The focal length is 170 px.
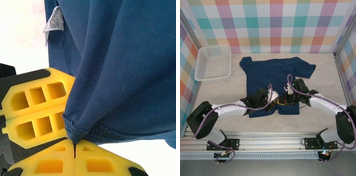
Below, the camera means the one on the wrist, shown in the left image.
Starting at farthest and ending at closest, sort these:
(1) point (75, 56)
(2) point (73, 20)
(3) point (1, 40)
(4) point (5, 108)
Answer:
1. (3) point (1, 40)
2. (1) point (75, 56)
3. (2) point (73, 20)
4. (4) point (5, 108)

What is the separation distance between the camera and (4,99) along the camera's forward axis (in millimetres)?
99

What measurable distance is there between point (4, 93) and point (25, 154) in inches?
1.53

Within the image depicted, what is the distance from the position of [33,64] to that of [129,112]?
0.998ft

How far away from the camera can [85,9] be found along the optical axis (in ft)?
0.600

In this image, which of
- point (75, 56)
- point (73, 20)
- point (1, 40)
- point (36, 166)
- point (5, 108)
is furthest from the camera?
point (1, 40)

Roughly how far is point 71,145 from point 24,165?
0.025m

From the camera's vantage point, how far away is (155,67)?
0.105 m

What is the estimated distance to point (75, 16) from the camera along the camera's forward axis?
19.3cm

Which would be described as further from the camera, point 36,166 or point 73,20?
point 73,20

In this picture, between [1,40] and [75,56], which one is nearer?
[75,56]

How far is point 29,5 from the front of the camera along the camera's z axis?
1.079 feet

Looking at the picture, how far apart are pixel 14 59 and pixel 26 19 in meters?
0.144

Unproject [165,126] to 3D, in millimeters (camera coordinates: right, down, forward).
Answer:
(48, 24, 110)

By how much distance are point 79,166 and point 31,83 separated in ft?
0.196

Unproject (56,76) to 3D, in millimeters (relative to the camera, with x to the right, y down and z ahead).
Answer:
(-21, -7, 107)

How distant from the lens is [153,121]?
0.109m

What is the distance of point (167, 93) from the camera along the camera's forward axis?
4.32 inches

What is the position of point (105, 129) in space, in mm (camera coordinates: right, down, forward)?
(10, 25, 104)

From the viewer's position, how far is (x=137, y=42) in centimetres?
10.9

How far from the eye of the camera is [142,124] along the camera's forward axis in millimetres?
108
